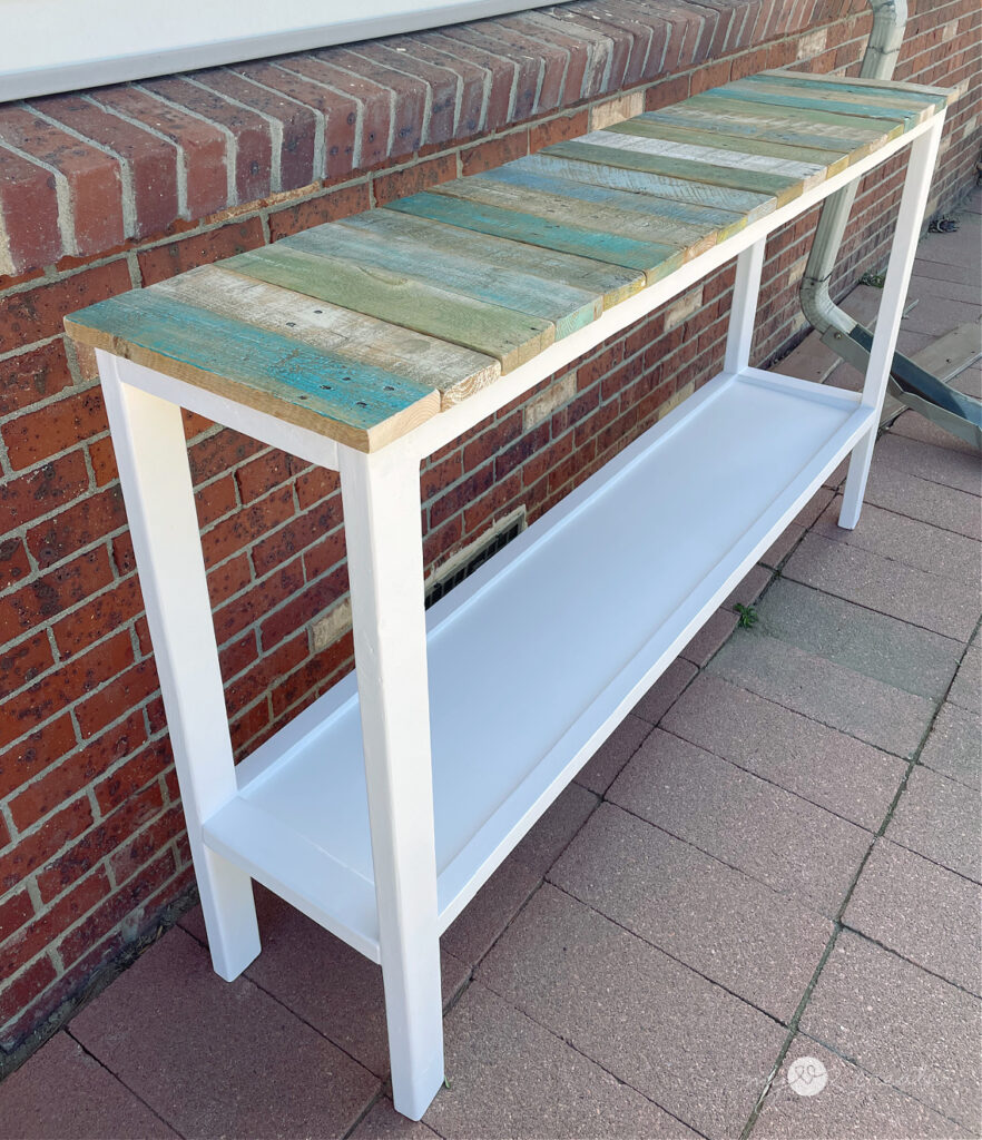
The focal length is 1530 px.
Operator: Next: the reclaimed wood table top or the paving stone at (695, 908), which is closer to the camera?
Robot: The reclaimed wood table top is closer to the camera.
Operator: Next: the spot at (383, 178) or the spot at (809, 668), which is closer to the camera?
Robot: The spot at (383, 178) is closer to the camera.
Operator: Say whether the spot at (469, 959) is located less than 0.8 m from the camera that shot this. Write 1 for yes and 0 for no.
Robot: 0
Operator: The spot at (321, 865) — depth? Use m.
Robot: About 1.8 m from the camera.
